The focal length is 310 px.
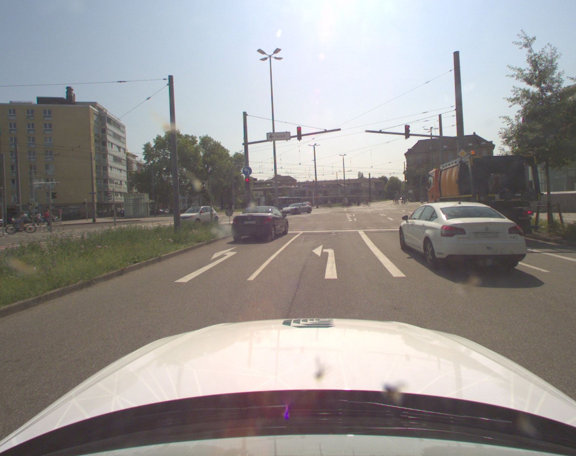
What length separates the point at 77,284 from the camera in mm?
5953

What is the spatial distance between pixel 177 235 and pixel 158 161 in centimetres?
6894

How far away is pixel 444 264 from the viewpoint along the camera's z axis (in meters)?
7.01

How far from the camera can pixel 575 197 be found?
19.3 m

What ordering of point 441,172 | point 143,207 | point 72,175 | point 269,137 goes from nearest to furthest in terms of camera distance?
point 441,172
point 269,137
point 143,207
point 72,175

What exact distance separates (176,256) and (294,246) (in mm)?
3846

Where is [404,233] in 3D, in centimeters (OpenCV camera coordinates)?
(355, 16, 928)

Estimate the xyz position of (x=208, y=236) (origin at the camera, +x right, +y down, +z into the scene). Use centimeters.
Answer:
(-310, 31, 1247)

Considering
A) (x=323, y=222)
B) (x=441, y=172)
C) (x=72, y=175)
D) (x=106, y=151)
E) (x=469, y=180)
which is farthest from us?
(x=106, y=151)

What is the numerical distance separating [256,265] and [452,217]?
4.58 meters

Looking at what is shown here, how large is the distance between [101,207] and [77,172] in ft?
28.1

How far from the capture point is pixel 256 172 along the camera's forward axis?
19762 mm

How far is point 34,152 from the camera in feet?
206

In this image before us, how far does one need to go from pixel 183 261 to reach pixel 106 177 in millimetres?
71709

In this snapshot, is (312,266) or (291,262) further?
(291,262)

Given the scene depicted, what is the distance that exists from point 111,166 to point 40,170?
12.4m

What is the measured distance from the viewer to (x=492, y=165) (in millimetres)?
11068

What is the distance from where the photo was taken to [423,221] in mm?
7480

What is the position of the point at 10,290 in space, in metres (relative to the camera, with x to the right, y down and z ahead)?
(-4.20, 0.92, 5.07)

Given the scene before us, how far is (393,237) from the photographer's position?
12.9 meters

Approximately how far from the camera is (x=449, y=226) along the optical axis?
6205 mm

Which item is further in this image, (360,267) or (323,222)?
(323,222)

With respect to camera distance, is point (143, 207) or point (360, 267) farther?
point (143, 207)
